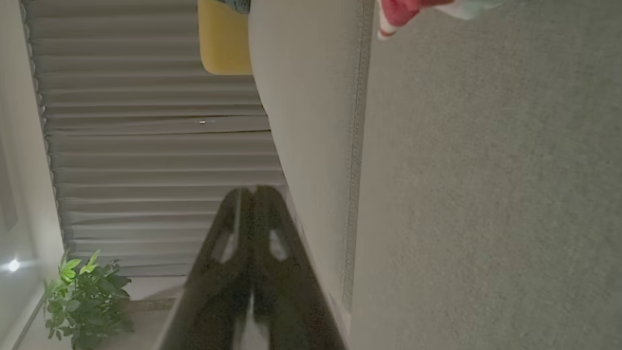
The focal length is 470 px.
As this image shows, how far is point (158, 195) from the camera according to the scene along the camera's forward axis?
4039 mm

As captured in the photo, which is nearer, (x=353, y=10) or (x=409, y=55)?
(x=409, y=55)

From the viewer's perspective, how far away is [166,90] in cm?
370.5

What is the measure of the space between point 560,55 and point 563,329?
9.8 cm

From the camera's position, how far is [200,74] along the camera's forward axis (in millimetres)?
3701

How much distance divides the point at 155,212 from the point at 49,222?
3.093ft

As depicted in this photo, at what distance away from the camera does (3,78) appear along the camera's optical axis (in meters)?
3.42

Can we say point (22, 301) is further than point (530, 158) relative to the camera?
Yes

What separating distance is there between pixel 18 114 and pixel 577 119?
421.1 centimetres

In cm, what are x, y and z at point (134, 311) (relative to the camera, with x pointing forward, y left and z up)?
(368.6, 143.6, -111.9)

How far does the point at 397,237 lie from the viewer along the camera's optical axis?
330mm

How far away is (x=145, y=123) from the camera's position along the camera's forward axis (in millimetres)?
3779

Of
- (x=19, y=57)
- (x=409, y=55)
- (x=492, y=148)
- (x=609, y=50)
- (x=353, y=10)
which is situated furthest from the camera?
(x=19, y=57)

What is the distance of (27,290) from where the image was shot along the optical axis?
396.7 centimetres

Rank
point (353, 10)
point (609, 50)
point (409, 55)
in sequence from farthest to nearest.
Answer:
point (353, 10) > point (409, 55) > point (609, 50)

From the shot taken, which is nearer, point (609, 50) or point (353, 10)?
point (609, 50)

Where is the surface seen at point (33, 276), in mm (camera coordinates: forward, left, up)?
(4058, 2563, -949)

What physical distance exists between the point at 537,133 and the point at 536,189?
0.02 meters

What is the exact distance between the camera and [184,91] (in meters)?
3.73

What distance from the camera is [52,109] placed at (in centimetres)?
361.9

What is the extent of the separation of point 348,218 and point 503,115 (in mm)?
498

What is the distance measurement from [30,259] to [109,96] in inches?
68.82

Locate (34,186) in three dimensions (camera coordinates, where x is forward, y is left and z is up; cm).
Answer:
(379.4, 239.4, -10.2)
